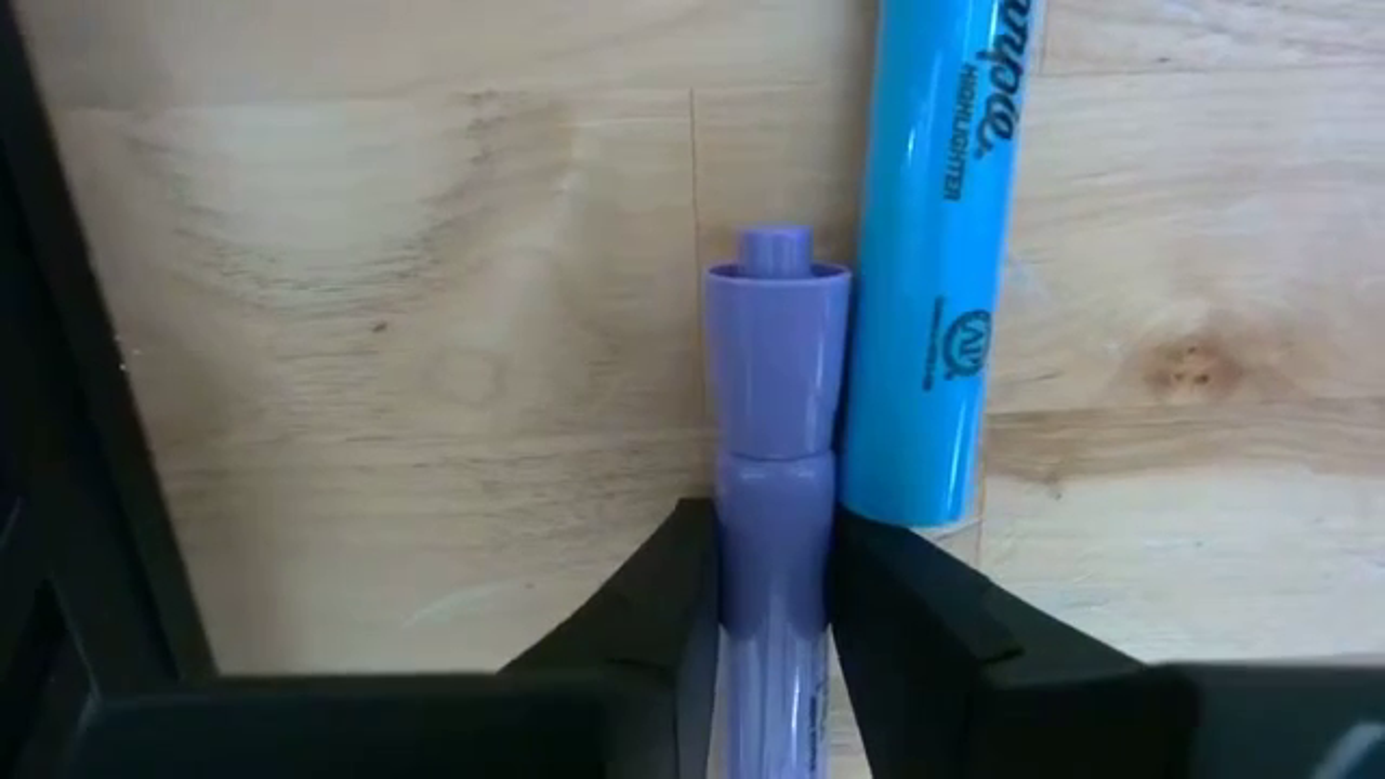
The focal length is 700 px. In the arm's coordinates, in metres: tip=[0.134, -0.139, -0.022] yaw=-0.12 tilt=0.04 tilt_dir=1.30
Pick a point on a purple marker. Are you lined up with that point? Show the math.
Purple marker: pixel (775, 295)
Spot straight below the gripper: (763, 518)
Gap right in the image ≈ -0.002 m
Gap up in the image ≈ 0.039 m
Image right, in the arm's axes = (cos(yaw), sin(yaw)) = (cos(-0.12), sin(-0.12)) = (0.993, -0.120)
Image up, in the arm's axes = (-sin(yaw), cos(yaw)) = (0.120, 0.993)
Move = gap right × image right + gap up × image up = -0.002 × (0.993, -0.120) + 0.039 × (0.120, 0.993) = (0.003, 0.039) m
New position = tip + move = (0.134, -0.139) + (0.003, 0.039) = (0.137, -0.100) m
Length of the move = √(0.003² + 0.039²) = 0.039 m
Lined up (within 0.02 m)? 0.039 ≥ 0.02, so no
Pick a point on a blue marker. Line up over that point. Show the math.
Blue marker: pixel (955, 46)
Spot straight below the gripper: (763, 518)
Gap right in the image ≈ 0.016 m
Gap up in the image ≈ 0.064 m
Image right, in the arm's axes = (cos(yaw), sin(yaw)) = (cos(-0.12), sin(-0.12)) = (0.993, -0.120)
Image up, in the arm's axes = (-sin(yaw), cos(yaw)) = (0.120, 0.993)
Move = gap right × image right + gap up × image up = 0.016 × (0.993, -0.120) + 0.064 × (0.120, 0.993) = (0.024, 0.062) m
New position = tip + move = (0.134, -0.139) + (0.024, 0.062) = (0.158, -0.077) m
Length of the move = √(0.024² + 0.062²) = 0.066 m
Lined up already (within 0.02 m)? 0.066 ≥ 0.02, so no
